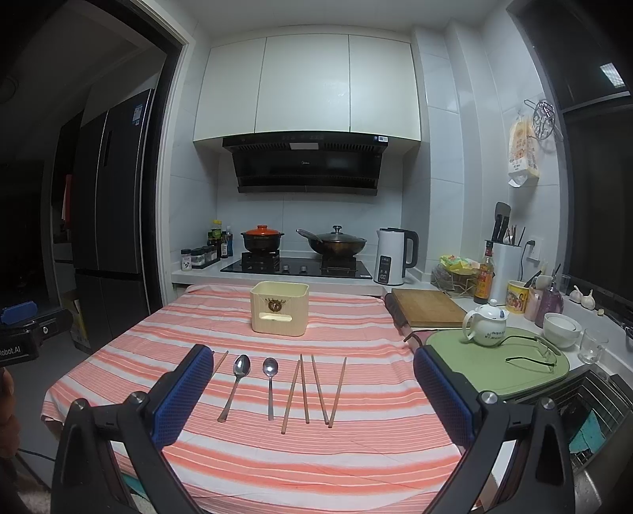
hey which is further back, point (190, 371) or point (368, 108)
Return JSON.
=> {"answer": "point (368, 108)"}
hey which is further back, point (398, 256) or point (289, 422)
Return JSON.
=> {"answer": "point (398, 256)"}
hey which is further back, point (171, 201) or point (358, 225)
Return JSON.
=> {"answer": "point (358, 225)"}
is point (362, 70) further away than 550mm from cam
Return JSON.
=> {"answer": true}
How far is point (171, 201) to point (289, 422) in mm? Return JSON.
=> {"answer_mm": 1138}
